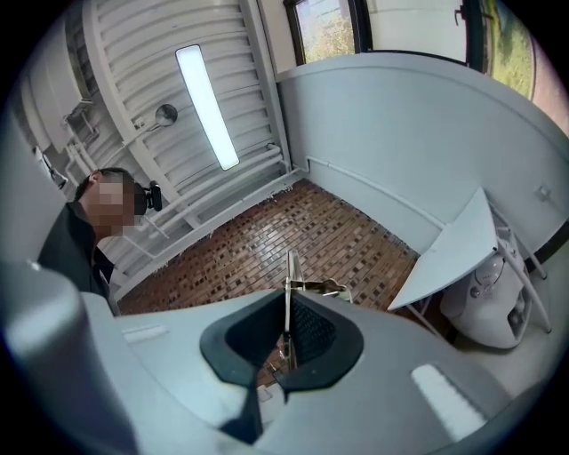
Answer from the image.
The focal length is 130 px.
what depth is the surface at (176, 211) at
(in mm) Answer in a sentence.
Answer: The surface at (176, 211) sits 1431 mm from the camera.
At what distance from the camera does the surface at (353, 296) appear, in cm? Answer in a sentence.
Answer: The surface at (353, 296) lies at roughly 87.8 cm from the camera.
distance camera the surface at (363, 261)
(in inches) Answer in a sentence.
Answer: The depth of the surface at (363, 261) is 40.5 in.
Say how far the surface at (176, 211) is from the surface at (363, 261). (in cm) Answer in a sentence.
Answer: The direct distance between the surface at (176, 211) and the surface at (363, 261) works out to 216.4 cm.
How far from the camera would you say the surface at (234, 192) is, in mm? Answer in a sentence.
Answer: The surface at (234, 192) is at a depth of 1919 mm.
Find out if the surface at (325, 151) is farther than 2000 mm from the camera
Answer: No
